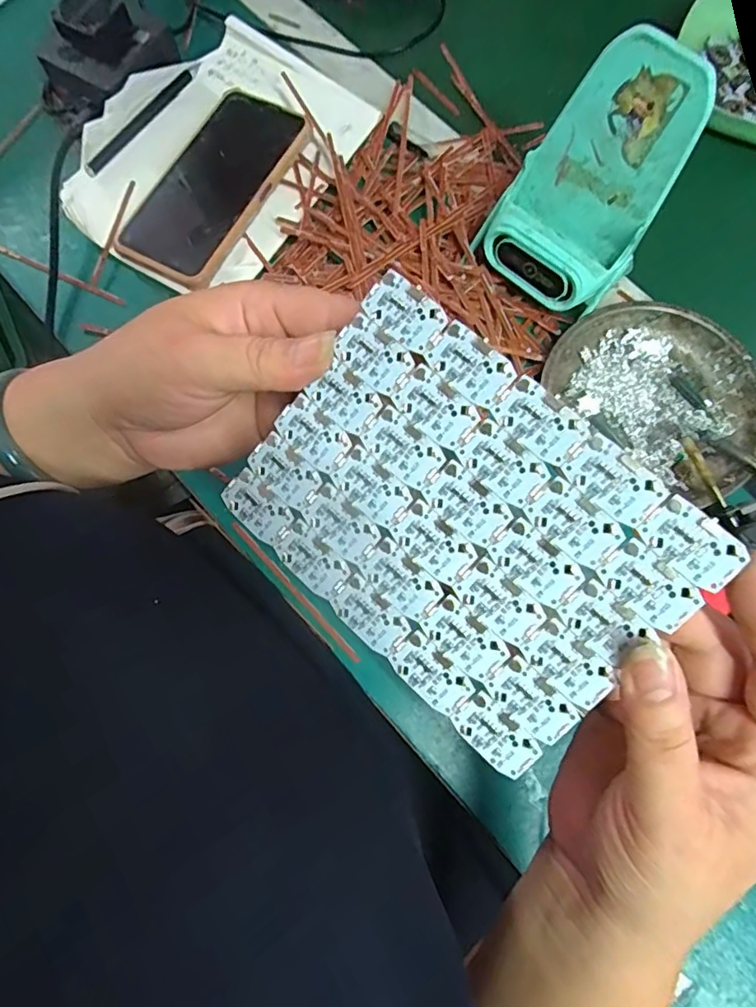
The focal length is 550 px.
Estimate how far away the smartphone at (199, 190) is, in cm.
39.9
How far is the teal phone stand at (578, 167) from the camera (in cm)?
33.8
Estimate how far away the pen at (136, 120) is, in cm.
42.1
